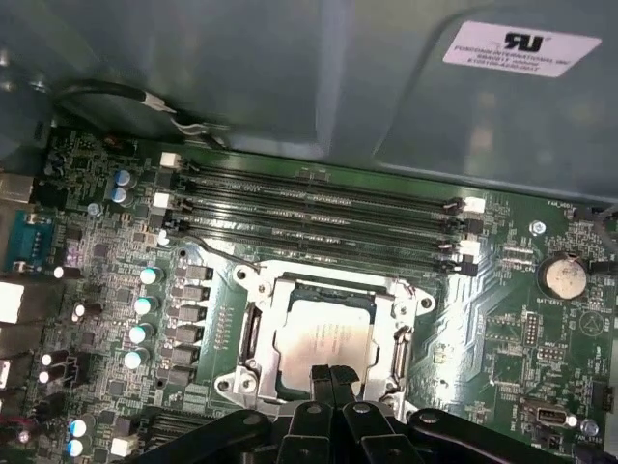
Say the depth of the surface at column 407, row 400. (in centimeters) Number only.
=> 18.8
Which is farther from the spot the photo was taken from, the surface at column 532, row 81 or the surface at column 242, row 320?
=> surface at column 242, row 320
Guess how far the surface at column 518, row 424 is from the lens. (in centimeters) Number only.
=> 18.7
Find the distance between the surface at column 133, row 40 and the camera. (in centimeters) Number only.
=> 11.8
